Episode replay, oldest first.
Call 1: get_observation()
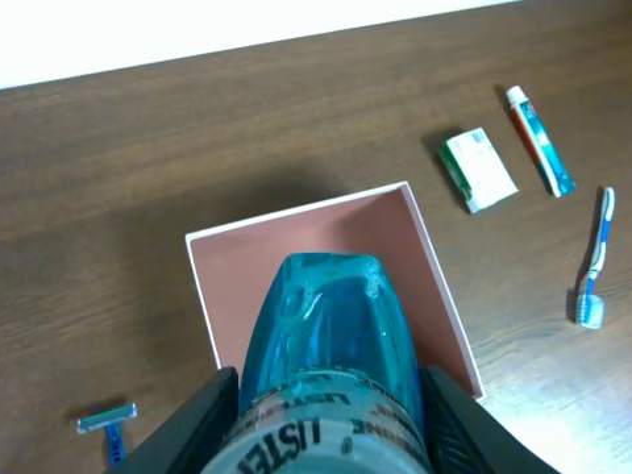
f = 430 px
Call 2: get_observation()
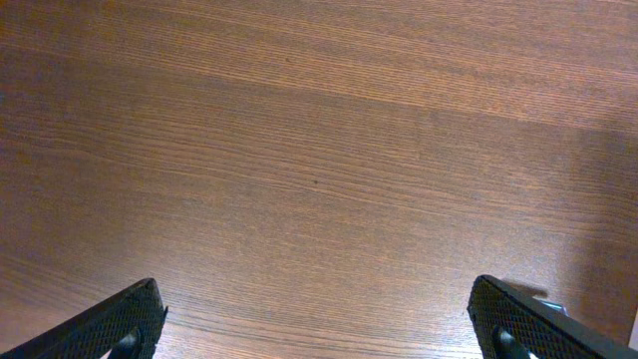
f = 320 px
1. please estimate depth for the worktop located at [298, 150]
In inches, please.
It's about 12.8 in away.
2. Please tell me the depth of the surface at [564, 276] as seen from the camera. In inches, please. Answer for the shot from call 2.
Maybe 12.4 in.
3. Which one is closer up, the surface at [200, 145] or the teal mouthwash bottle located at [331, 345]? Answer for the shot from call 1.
The teal mouthwash bottle located at [331, 345], I think.
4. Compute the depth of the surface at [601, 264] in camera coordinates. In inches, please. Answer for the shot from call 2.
Roughly 12.4 in.
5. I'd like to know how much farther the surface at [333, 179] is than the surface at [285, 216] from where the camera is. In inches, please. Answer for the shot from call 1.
It's 4.3 in farther away.
